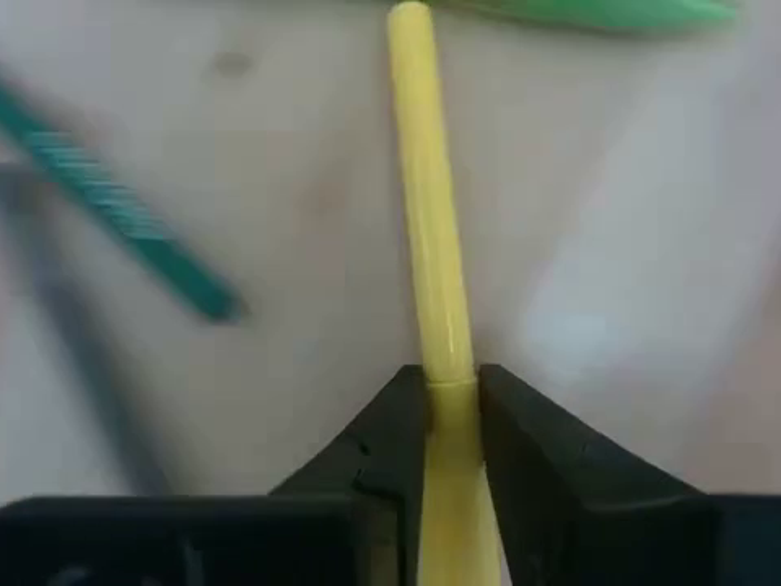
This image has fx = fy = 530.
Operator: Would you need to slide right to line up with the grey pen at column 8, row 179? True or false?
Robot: False.
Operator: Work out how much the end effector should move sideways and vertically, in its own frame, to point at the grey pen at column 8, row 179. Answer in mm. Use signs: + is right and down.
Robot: -87, -41
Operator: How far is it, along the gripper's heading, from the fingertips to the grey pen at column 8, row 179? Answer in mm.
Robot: 9
